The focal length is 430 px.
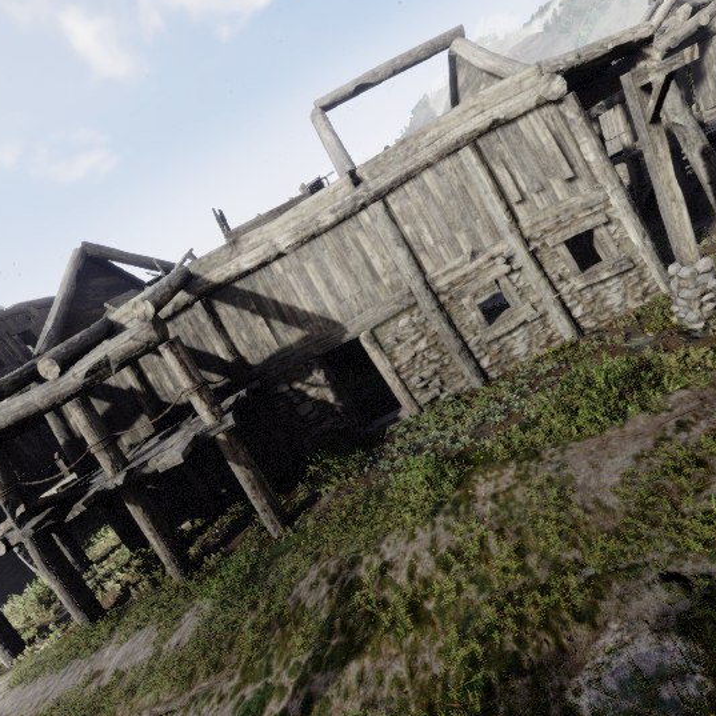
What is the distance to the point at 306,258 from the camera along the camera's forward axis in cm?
1005

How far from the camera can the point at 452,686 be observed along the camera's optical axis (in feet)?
14.6

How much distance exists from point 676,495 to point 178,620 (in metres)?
8.19

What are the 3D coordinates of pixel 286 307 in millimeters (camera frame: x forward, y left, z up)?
(10270, 1688, 1230)

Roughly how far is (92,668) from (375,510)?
18.7ft

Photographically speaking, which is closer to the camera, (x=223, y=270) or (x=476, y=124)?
(x=476, y=124)

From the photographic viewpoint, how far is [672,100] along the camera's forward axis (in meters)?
8.66

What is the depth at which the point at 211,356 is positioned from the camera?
10638mm

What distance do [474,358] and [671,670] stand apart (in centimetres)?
711

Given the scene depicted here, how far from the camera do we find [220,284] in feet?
33.4

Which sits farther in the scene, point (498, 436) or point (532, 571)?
point (498, 436)

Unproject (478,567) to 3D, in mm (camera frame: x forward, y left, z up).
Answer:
(5579, -1582, -2724)

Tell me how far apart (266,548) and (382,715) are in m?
4.61

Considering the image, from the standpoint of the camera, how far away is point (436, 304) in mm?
9875

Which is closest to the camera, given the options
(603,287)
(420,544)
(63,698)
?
(420,544)

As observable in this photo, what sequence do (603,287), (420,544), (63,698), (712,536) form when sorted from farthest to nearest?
(603,287)
(63,698)
(420,544)
(712,536)

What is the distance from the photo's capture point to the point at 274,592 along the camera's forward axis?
23.9ft

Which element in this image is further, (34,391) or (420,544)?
(34,391)

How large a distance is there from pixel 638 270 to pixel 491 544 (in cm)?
767

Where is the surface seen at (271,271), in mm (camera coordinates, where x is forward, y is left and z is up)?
(10169, 2019, 2069)

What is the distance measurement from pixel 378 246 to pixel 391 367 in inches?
114

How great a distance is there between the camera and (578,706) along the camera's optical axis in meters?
3.76

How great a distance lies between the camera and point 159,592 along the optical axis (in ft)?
31.0
